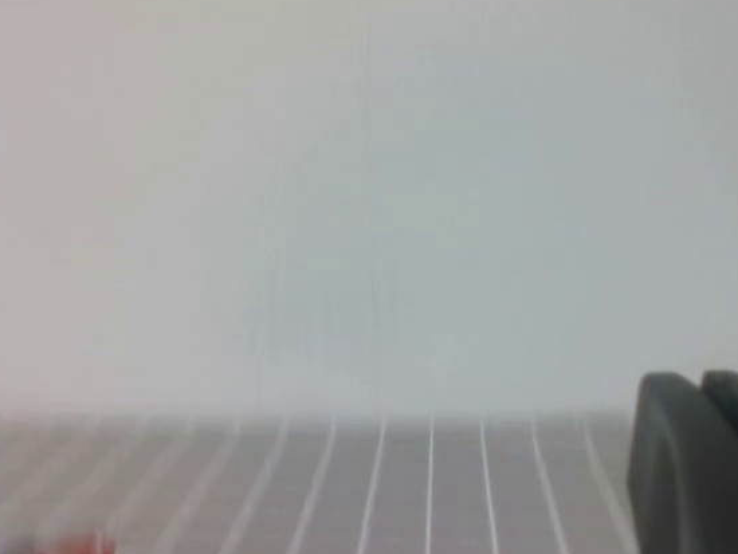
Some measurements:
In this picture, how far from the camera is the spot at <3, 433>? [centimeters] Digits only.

79.0

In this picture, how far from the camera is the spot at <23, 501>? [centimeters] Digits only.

65.1

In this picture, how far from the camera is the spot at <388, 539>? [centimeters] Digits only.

57.9

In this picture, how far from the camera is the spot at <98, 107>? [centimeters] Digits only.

77.8

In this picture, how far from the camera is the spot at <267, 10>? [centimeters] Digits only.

73.6

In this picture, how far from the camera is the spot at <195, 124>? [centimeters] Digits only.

76.7

